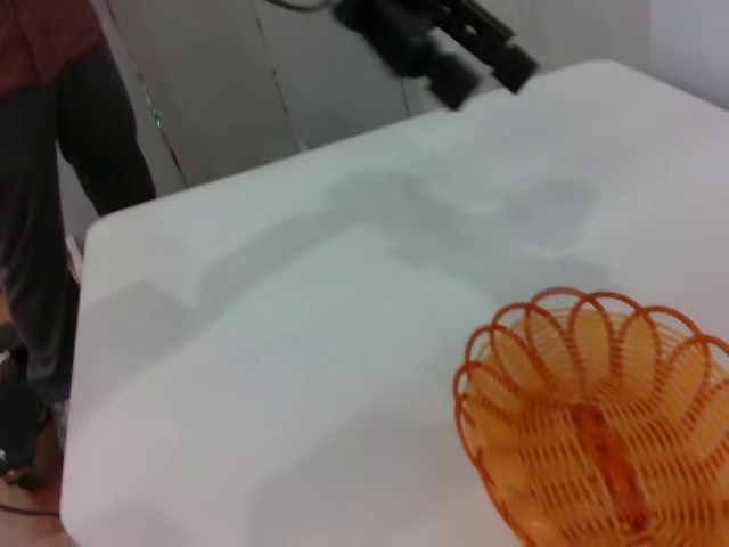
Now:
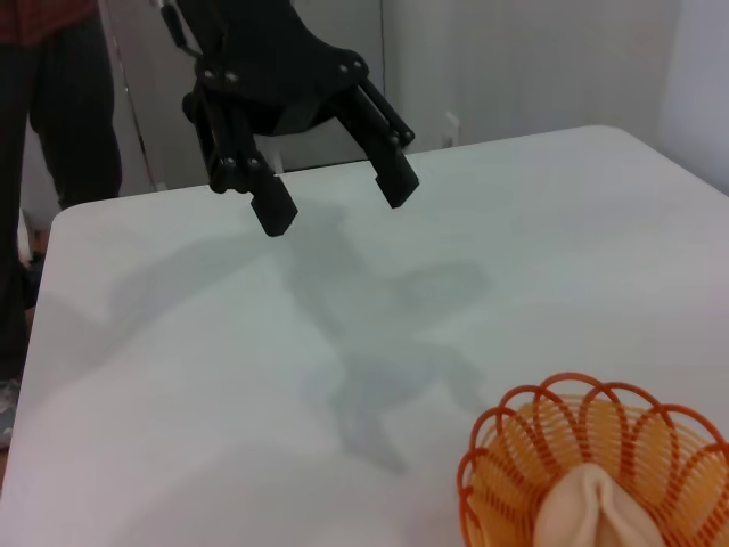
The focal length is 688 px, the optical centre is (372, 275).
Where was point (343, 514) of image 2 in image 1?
[360, 438]
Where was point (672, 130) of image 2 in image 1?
[666, 58]
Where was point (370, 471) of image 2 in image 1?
[383, 400]
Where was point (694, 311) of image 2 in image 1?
[685, 223]
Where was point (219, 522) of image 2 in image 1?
[252, 457]
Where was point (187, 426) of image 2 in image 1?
[220, 383]
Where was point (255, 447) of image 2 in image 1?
[280, 393]
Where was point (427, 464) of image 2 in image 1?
[434, 388]
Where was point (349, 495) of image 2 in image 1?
[365, 422]
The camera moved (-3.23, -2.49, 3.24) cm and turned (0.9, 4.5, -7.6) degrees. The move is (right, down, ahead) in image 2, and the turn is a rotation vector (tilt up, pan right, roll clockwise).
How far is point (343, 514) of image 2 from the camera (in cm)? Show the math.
In image 1: (360, 438)
Lens distortion: small
Without the rotation = (360, 438) rotated by (-0.9, -4.5, 7.6) degrees = (283, 444)
Disparity in y = 444 - 514 = -70 px
Pixels from centre = 444 - 275 = 169 px
Depth = (focal length * move down - pixels from centre * move ahead) / disparity = (688 * (-2.49) - 169 * 3.24) / (-70) = (-1713.12 - 547.56) / (-70) = -2260.68 / (-70) = 32.3 cm
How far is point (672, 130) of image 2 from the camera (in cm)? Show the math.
In image 1: (666, 58)
Lens distortion: small
Without the rotation = (666, 58) rotated by (-0.9, -4.5, 7.6) degrees = (627, 112)
Disparity in x = 627 - 672 = -45 px
Pixels from centre = 627 - 372 = 255 px
Depth = (focal length * move right - pixels from centre * move ahead) / disparity = (688 * (-3.23) - 255 * 3.24) / (-45) = (-2222.24 - 826.2) / (-45) = -3048.44 / (-45) = 67.7 cm
